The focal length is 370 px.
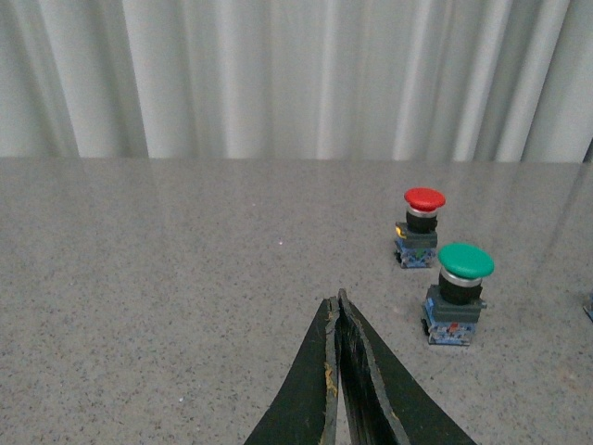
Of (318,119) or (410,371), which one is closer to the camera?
(410,371)

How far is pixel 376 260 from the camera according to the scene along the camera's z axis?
15.26 inches

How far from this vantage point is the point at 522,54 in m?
0.596

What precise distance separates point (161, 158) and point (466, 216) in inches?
20.43

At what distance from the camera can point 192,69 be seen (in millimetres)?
624

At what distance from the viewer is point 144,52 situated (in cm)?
58.4

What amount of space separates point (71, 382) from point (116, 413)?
4.7cm

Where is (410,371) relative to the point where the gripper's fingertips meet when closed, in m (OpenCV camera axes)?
(0.074, 0.082, 0.163)

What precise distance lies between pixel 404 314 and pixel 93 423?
0.241 meters

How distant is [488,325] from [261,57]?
1.702ft

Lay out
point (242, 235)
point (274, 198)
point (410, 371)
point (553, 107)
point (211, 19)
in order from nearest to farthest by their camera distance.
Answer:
1. point (410, 371)
2. point (242, 235)
3. point (274, 198)
4. point (211, 19)
5. point (553, 107)

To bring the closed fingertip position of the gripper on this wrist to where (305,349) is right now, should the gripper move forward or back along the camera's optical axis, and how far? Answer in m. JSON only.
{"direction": "back", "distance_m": 0.025}

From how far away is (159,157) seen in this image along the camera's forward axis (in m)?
0.669

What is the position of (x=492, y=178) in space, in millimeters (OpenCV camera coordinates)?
(323, -81, 605)

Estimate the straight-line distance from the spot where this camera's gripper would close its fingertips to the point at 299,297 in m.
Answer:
0.237

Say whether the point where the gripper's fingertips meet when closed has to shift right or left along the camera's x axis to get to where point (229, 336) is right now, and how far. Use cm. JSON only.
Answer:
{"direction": "left", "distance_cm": 6.2}

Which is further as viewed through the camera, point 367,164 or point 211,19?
point 367,164

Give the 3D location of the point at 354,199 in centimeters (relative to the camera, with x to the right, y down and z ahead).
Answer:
(8.2, -4.0, 52.2)

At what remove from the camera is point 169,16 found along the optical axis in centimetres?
57.6

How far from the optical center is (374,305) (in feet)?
1.070

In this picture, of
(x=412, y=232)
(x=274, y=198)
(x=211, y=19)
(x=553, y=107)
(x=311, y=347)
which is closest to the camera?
(x=311, y=347)

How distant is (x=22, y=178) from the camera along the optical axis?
58.4cm

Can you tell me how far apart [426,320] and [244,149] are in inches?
18.90

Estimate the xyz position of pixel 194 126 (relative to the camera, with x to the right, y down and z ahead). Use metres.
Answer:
(-0.185, -0.183, 0.668)

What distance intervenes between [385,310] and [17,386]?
280 millimetres

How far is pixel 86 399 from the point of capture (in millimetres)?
243
